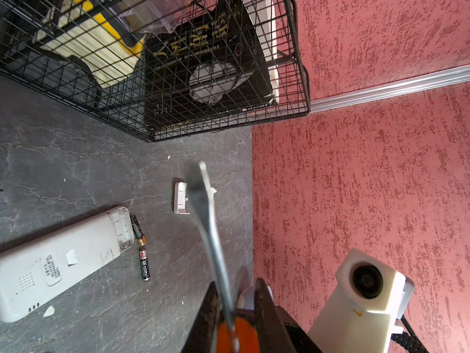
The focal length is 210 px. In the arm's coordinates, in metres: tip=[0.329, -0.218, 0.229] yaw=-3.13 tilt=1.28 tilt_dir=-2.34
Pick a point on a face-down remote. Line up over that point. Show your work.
Face-down remote: pixel (51, 261)
Going straight down, the gripper lands at: (2, 270)
Gap right in the image ≈ 0.032 m
Gap up in the image ≈ 0.005 m
Image right, in the arm's axes = (cos(yaw), sin(yaw)) = (cos(-3.13), sin(-3.13)) = (-1.000, -0.012)
Image up, in the arm's axes = (-sin(yaw), cos(yaw)) = (0.012, -1.000)
Move = gap right × image right + gap up × image up = 0.032 × (-1.000, -0.012) + 0.005 × (0.012, -1.000) = (-0.032, -0.005) m
Target = tip + move = (0.329, -0.218) + (-0.032, -0.005) = (0.297, -0.223) m
Distance to move = √((-0.032)² + (-0.005)²) = 0.032 m
Lined up to begin with (within 0.02 m)? 0.032 ≥ 0.02, so no
